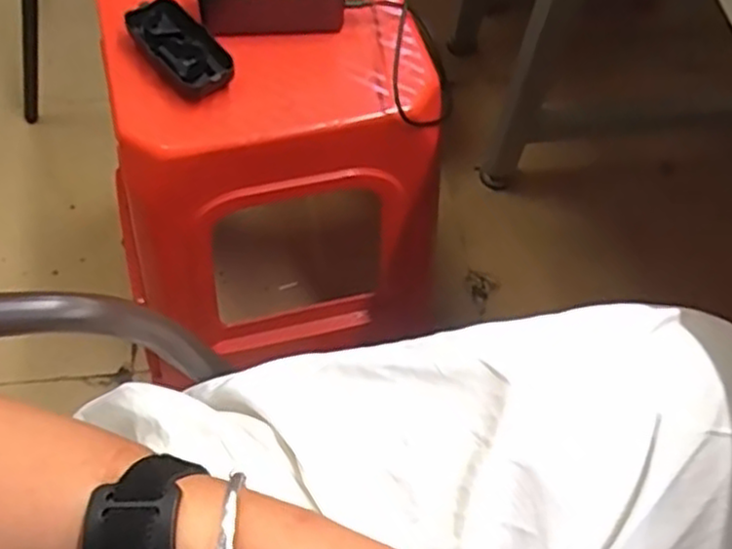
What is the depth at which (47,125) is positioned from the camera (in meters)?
1.297

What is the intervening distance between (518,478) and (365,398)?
93mm

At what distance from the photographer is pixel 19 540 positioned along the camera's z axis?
0.920 feet

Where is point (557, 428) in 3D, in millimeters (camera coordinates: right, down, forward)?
(93, 75, 361)

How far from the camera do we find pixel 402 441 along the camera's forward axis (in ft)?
1.250

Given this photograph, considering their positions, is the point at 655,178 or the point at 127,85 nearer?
the point at 127,85

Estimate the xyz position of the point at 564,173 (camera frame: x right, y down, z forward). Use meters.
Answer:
(0.334, -0.170, 1.256)

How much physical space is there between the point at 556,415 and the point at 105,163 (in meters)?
1.038

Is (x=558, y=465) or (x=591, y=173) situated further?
(x=591, y=173)

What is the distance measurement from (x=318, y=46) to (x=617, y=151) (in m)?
0.755

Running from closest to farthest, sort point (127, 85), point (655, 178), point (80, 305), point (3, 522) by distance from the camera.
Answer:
point (3, 522) < point (80, 305) < point (127, 85) < point (655, 178)

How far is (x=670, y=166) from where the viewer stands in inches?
49.96

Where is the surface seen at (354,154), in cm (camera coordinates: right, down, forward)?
(-1.1, -11.1, 68.7)

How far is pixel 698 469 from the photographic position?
1.161ft

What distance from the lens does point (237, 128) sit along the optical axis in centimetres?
64.2

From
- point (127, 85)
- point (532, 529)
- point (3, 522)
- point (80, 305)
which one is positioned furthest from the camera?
point (127, 85)

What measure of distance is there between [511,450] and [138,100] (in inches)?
18.50

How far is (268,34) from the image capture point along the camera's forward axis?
27.51 inches

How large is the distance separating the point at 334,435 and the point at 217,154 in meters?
0.332

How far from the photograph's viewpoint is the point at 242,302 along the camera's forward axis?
111.7 centimetres

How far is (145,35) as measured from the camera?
67.5 centimetres

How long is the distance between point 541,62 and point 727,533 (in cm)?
76.3
